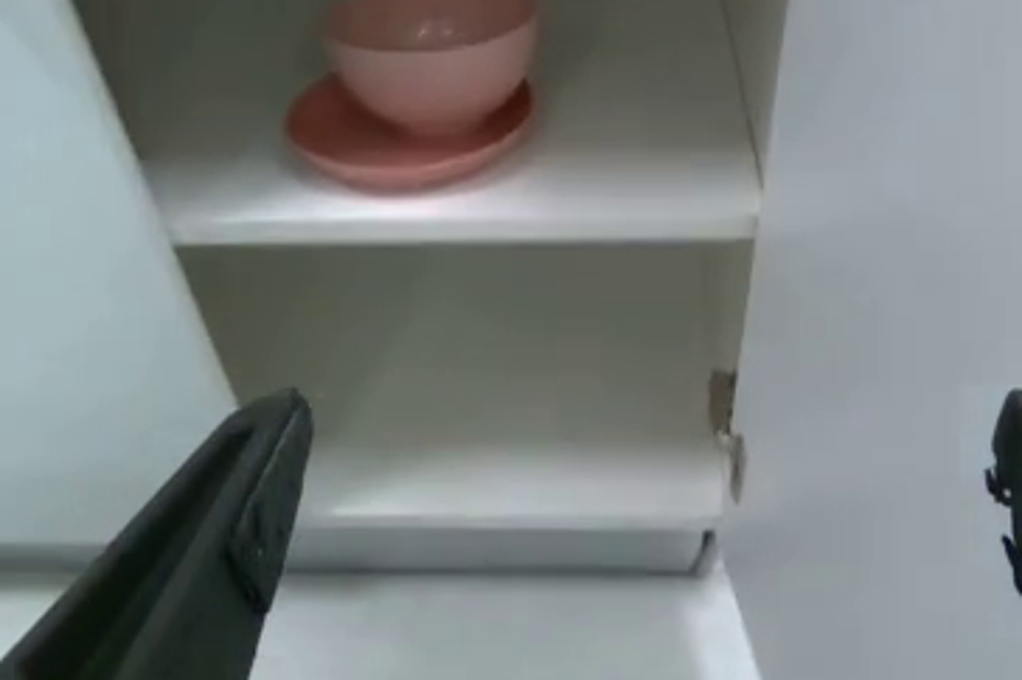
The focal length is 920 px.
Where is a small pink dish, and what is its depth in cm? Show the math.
Position in the image: (366, 155)
Endpoints: (287, 131), (517, 141)
Span in the image = √((517 - 287)² + (141 - 131)²) = 230 px
Actual span ≈ 15.2 cm
Distance from the camera = focal length × actual span / span in the image = 920 × 15.2 / 230 = 60.8 cm
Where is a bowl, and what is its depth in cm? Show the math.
Position in the image: (447, 57)
Endpoints: (329, 53), (532, 53)
Span in the image = 532 - 329 = 203 px
Actual span ≈ 12.4 cm
Distance from the camera = focal length × actual span / span in the image = 920 × 12.4 / 203 = 56.2 cm
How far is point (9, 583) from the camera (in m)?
0.856
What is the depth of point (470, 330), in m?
0.889
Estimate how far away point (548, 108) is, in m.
0.631
